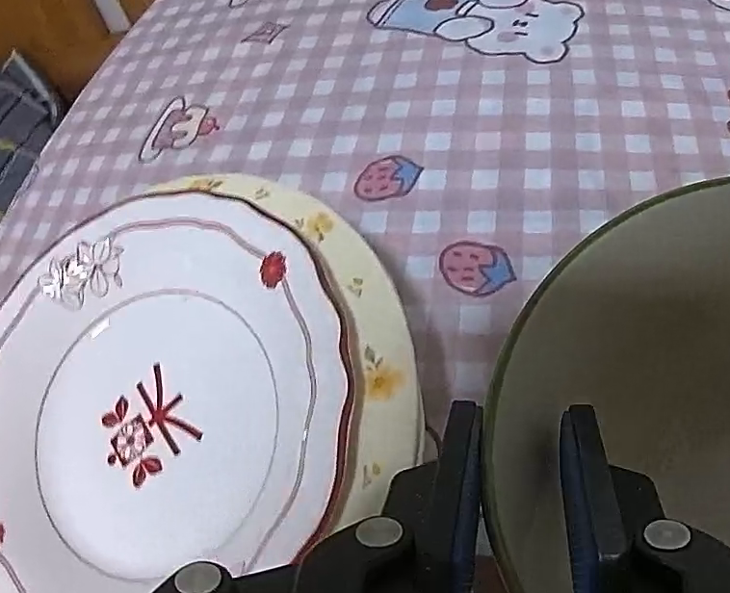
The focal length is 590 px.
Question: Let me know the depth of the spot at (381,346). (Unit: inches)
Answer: 7.3 in

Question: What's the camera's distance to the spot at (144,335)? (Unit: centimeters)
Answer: 23.2 cm

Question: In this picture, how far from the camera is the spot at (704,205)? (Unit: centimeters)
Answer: 12.2 cm

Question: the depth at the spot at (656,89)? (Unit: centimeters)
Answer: 26.9 cm

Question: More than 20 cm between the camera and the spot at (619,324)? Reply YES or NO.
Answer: NO

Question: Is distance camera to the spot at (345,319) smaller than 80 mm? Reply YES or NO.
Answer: NO

